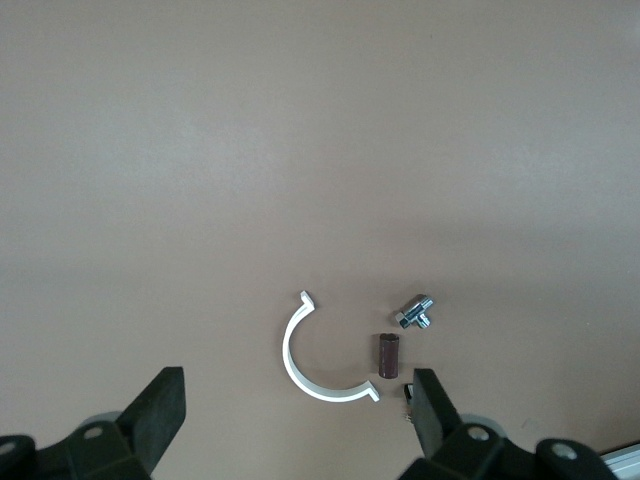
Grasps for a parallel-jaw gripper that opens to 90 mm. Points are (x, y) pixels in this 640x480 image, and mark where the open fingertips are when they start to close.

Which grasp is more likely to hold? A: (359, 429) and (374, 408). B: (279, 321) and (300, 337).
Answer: B

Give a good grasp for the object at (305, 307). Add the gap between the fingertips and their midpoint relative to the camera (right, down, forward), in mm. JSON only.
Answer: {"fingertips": [[288, 380], [305, 369]], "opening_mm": 31, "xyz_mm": [-40, 201, 597]}

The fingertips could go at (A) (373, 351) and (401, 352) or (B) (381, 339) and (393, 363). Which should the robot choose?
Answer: A

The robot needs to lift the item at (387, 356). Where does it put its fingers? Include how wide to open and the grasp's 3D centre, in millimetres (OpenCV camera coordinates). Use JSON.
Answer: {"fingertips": [[371, 354], [402, 354]], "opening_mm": 48, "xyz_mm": [98, 168, 591]}

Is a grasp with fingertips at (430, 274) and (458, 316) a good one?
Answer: No

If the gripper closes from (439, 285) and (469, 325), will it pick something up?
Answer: No

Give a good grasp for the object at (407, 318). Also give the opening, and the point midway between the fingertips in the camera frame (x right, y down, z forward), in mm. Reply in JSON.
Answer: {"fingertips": [[406, 299], [427, 330]], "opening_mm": 59, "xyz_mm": [142, 106, 583]}

